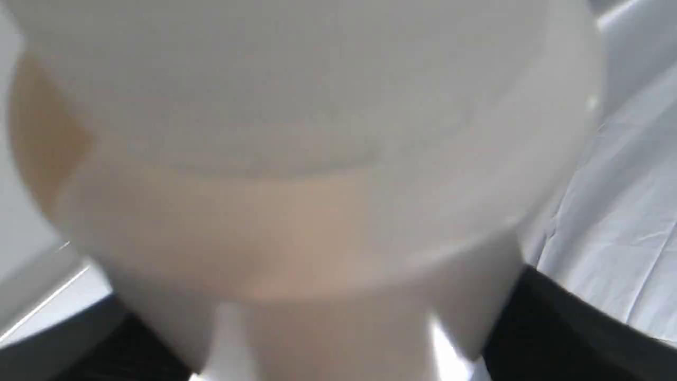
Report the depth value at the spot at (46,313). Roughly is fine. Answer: 26 cm
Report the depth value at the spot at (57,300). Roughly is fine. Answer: 26 cm
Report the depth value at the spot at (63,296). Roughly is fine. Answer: 27 cm
